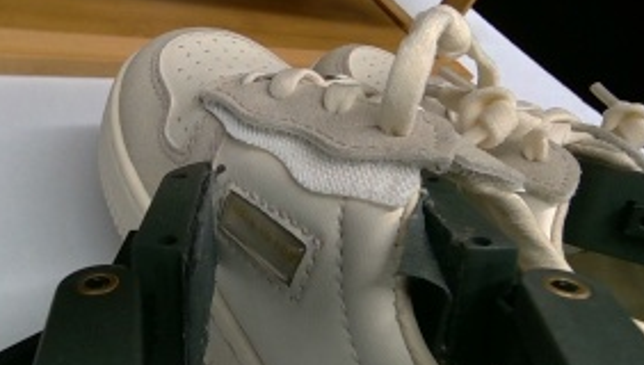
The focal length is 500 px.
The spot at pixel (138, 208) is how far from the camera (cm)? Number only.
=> 12.0
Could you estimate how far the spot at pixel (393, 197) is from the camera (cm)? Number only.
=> 8.9
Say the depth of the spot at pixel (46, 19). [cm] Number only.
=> 21.7
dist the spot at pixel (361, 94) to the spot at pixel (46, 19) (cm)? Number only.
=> 18.2
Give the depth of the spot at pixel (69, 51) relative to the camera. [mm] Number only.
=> 203
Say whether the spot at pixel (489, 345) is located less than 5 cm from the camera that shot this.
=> No
